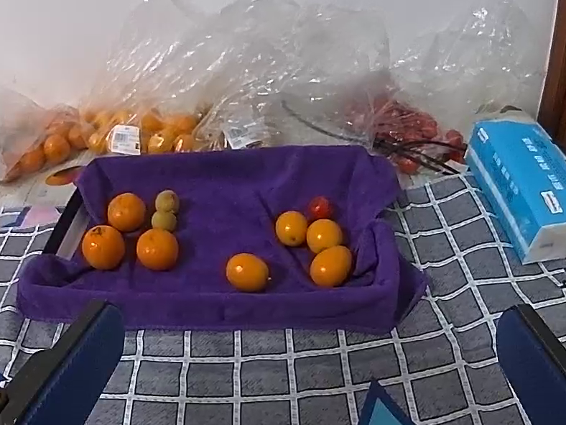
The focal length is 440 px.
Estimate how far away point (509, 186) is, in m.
0.391
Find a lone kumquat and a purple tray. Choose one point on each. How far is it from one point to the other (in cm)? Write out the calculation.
Lone kumquat: pixel (247, 272), depth: about 36.3 cm
Purple tray: pixel (217, 308), depth: about 33.2 cm
Gap across the image: about 3.1 cm
Depth gap = 36.3 - 33.2 = 3.1 cm
Total distance = sqrt(gap across the image^2 + depth gap^2) = sqrt(3.1^2 + 3.1^2) = 4.4 cm
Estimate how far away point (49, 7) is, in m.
0.524
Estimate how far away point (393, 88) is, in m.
0.555
